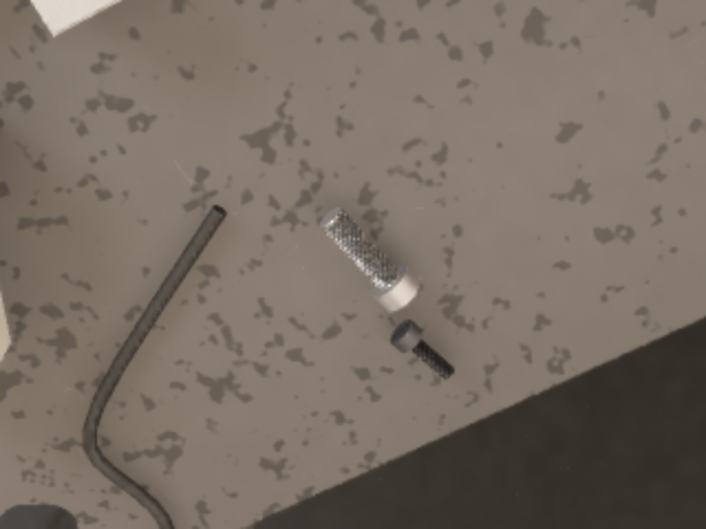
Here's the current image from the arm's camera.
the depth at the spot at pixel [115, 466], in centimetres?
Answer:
42.1
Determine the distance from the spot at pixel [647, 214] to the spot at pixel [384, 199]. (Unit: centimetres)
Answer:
9.2
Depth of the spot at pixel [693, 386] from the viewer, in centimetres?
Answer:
82.0
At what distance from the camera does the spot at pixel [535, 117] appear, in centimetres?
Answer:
36.1
